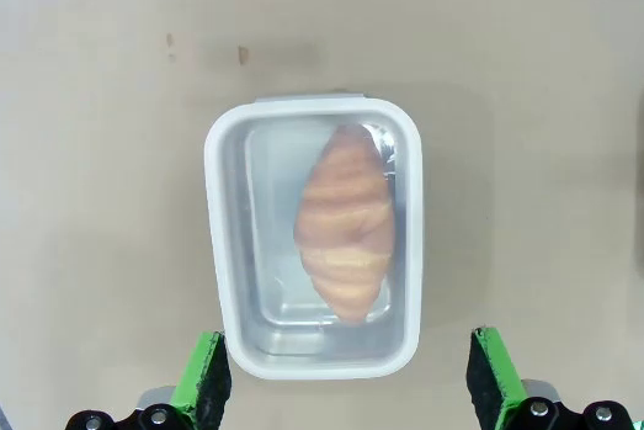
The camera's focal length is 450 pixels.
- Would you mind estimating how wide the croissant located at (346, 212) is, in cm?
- 7cm
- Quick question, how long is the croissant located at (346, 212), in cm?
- 14cm
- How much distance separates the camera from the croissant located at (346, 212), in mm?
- 291mm
